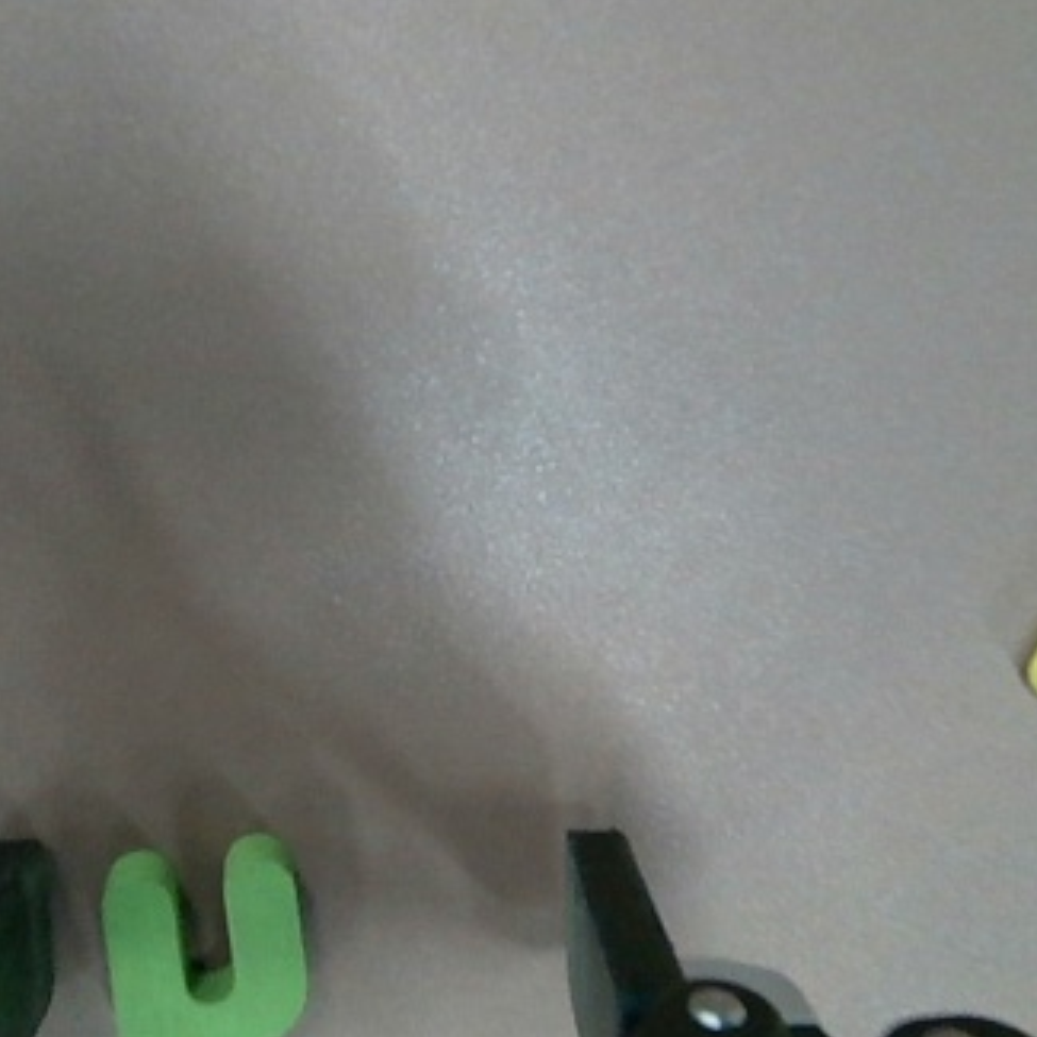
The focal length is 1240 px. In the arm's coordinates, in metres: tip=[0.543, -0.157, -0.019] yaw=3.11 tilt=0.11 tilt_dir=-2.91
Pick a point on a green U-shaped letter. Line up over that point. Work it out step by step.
Green U-shaped letter: pixel (180, 1013)
Spot straight below the gripper: (307, 885)
Error right in the image ≈ -0.017 m
Error up in the image ≈ -0.007 m
Image right, in the arm's axes = (cos(yaw), sin(yaw)) = (cos(3.11), sin(3.11)) = (-1.000, 0.032)
Image up, in the arm's axes = (-sin(yaw), cos(yaw)) = (-0.032, -1.000)
Move = error right × image right + error up × image up = -0.017 × (-1.000, 0.032) + (-0.007) × (-0.032, -1.000) = (0.017, 0.006) m
New position = tip + move = (0.543, -0.157) + (0.017, 0.006) = (0.560, -0.151) m
Distance to move = √(0.017² + 0.006²) = 0.018 m
Lined up before moving (within 0.02 m)? 0.018 < 0.02, so yes
